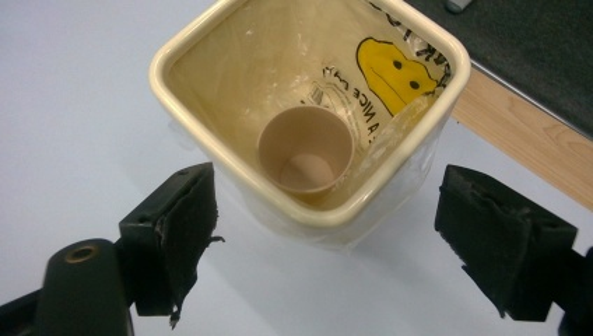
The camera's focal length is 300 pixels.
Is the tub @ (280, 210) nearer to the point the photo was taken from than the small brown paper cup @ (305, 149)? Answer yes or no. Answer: Yes.
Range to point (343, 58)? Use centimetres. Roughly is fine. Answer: 28
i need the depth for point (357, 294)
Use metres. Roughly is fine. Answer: 0.27
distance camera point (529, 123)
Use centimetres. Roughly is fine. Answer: 36
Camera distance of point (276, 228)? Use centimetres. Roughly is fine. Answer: 29
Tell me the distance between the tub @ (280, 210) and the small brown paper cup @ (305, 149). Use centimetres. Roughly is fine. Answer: 15
